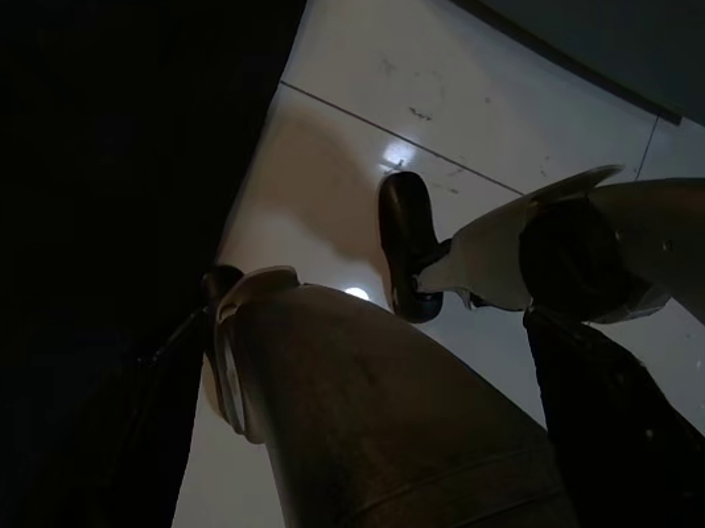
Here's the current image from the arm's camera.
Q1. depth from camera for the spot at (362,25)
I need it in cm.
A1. 61.3 cm

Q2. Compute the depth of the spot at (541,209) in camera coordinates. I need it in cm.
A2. 34.6 cm

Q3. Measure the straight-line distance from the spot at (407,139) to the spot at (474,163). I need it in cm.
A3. 9.6 cm

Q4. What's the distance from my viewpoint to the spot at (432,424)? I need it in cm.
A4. 12.5 cm

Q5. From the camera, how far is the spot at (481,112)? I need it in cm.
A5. 67.3 cm

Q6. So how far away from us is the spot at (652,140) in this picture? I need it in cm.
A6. 77.3 cm

